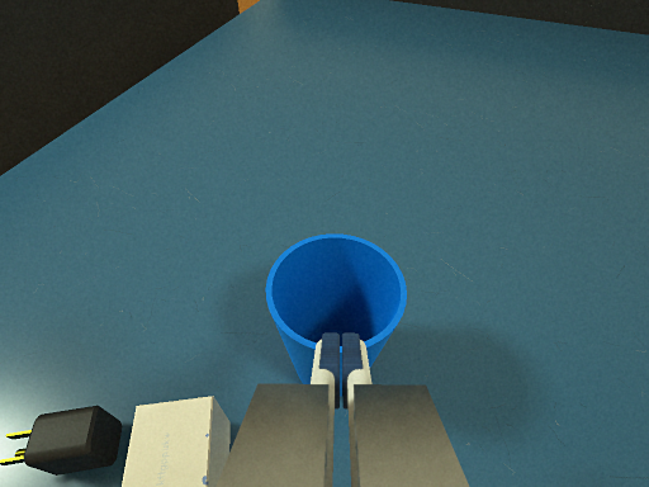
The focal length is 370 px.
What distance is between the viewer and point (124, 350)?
260 millimetres

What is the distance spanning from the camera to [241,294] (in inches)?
11.46

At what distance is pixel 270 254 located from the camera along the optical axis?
31.8 centimetres

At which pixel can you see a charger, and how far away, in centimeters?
(70, 441), 18.9 centimeters

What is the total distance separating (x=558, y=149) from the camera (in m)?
0.42

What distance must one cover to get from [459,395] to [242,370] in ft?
0.48

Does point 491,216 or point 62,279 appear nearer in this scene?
point 62,279

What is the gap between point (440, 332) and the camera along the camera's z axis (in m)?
0.27

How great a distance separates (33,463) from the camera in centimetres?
18.6

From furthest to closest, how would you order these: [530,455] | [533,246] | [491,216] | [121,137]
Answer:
[121,137] → [491,216] → [533,246] → [530,455]

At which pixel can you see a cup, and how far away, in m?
(334, 296), 0.243 m

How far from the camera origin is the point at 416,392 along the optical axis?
0.08m

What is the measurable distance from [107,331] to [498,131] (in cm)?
45.4

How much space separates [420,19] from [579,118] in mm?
364

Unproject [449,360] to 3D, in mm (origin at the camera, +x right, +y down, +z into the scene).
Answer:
(87, 82, 258)

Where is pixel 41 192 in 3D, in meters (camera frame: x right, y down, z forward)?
(-0.279, -0.051, 0.365)

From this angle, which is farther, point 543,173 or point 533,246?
point 543,173

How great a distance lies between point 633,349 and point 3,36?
726mm

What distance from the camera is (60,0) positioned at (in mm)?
507
